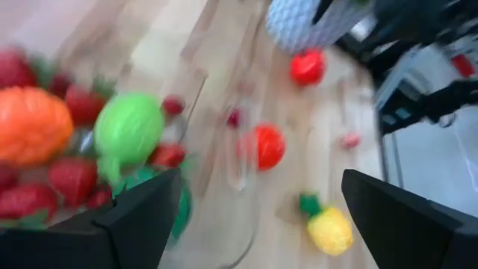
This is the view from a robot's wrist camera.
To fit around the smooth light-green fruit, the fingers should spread 50 mm.
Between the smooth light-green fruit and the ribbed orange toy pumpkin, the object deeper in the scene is the smooth light-green fruit.
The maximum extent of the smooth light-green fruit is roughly 72 mm.
